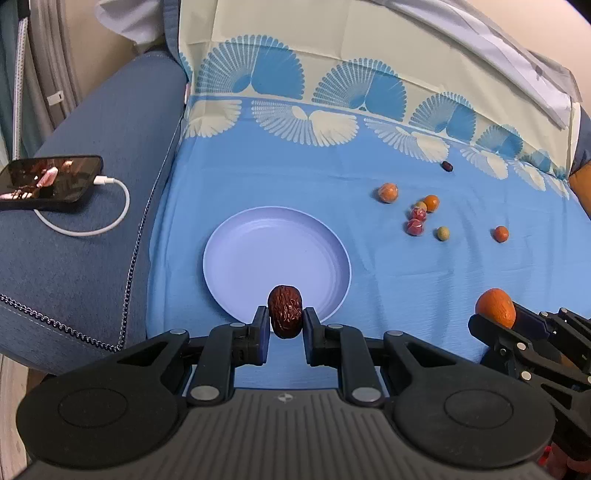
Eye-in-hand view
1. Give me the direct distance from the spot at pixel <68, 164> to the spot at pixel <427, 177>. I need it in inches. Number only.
26.8
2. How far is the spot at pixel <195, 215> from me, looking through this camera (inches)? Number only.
16.4
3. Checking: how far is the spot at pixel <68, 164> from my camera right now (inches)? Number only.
8.8
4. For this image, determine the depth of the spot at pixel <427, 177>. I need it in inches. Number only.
22.9
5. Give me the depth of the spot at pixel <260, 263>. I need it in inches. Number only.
15.0
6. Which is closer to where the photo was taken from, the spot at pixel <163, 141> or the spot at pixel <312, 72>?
spot at pixel <163, 141>
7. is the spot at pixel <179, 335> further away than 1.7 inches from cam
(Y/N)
Y.
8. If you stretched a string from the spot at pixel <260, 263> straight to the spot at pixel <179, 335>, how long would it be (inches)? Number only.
11.3
